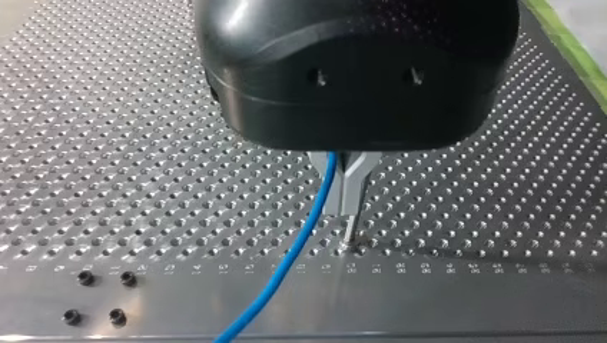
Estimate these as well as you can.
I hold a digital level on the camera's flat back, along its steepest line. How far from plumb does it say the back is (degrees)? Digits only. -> 44
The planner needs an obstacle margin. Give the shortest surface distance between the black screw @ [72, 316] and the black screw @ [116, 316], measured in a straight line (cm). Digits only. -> 1.8
